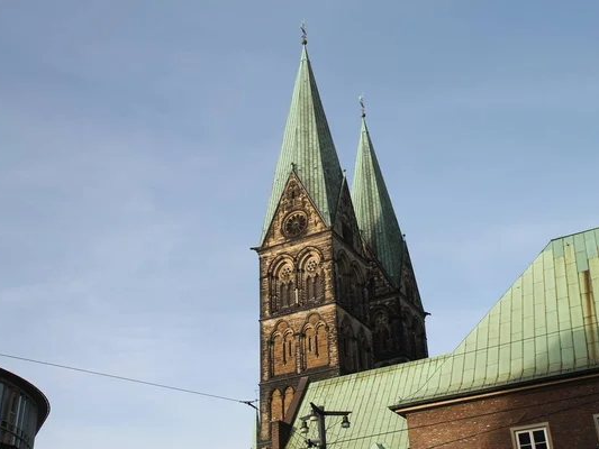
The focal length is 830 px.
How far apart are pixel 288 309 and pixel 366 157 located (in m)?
20.0

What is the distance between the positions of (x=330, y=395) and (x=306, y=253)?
1378 cm

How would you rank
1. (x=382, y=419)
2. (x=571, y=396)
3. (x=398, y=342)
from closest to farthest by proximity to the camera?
(x=571, y=396) → (x=382, y=419) → (x=398, y=342)

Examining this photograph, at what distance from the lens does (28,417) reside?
42191 millimetres

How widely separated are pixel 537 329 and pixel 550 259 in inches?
128

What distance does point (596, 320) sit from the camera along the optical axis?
26689mm

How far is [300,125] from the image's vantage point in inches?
2282

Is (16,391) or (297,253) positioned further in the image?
(297,253)

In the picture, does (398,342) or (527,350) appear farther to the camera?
(398,342)

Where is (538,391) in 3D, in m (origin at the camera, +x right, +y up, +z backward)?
(7.49, -5.22, -25.89)

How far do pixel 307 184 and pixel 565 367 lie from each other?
101ft

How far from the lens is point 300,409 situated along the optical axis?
40938 millimetres

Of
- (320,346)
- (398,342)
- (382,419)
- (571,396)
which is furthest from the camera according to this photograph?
(398,342)

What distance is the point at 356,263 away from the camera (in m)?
54.7

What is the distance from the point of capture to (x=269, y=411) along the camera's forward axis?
159 feet

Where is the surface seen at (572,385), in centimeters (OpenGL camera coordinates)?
(839, -495, -2538)

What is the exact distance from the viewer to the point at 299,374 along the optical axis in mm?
48907

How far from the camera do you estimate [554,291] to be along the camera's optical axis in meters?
28.7

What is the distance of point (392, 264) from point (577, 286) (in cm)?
3401

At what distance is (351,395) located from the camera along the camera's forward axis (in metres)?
39.4

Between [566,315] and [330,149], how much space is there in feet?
105

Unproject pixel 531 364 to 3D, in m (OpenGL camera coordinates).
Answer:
(7.50, -4.53, -26.79)

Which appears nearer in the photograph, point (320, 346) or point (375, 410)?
point (375, 410)
